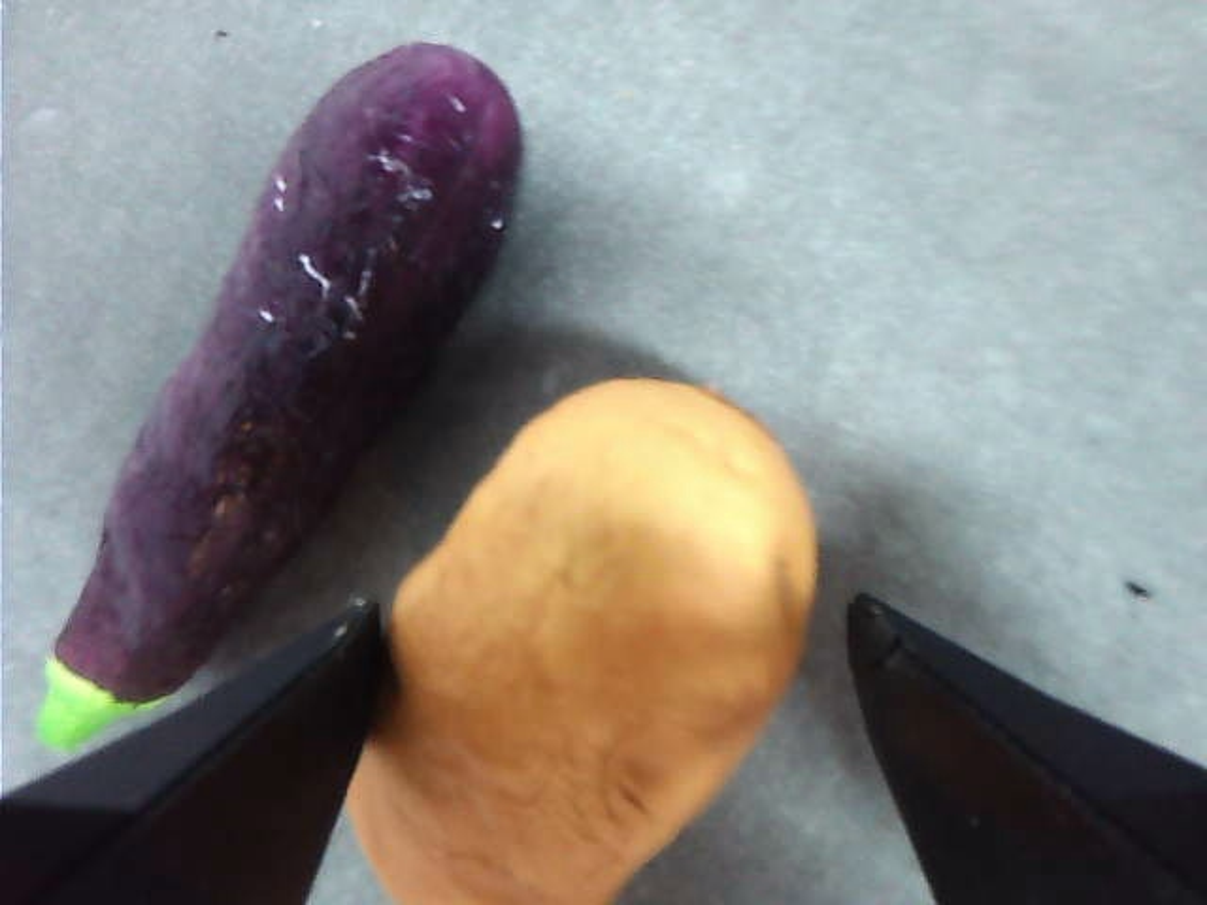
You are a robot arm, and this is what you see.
Judging by the image, how wide do you think the dark purple eggplant seen at <304, 361> is?
Around 3.9 centimeters.
Estimate the physical length of the dark purple eggplant seen at <304, 361> from the picture.
Around 16.8 centimeters.
Which one is more in the foreground, the orange-brown tuber seen at <593, 625> or the dark purple eggplant seen at <304, 361>?
The orange-brown tuber.
